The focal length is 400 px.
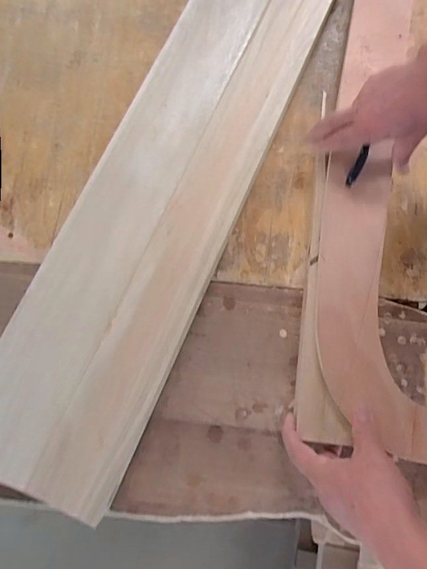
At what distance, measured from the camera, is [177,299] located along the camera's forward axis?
49.9 cm

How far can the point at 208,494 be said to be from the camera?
1.726 feet

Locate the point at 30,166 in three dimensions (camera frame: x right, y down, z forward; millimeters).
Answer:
(-259, -174, 573)

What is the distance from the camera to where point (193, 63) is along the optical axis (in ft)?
1.610

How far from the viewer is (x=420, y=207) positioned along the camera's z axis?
51.7 centimetres

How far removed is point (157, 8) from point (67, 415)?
0.588 m

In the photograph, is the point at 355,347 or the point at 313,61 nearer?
the point at 355,347

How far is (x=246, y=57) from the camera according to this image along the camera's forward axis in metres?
0.500

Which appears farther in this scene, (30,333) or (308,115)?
(308,115)

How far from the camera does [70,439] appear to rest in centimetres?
50.0

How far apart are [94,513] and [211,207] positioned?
0.347m

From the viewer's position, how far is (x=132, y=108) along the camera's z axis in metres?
0.472

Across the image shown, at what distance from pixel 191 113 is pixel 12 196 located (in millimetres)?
278

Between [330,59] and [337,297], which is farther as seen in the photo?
[330,59]

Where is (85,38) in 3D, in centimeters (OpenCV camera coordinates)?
(-20.1, -38.6, 57.8)

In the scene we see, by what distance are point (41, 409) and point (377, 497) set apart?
1.147ft

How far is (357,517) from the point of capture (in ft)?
1.271

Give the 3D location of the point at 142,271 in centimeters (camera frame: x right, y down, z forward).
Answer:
(-8.4, -2.2, 49.9)

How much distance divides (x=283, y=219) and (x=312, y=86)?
0.209m

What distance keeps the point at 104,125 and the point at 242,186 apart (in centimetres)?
23.5

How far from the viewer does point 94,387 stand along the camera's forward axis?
19.65 inches
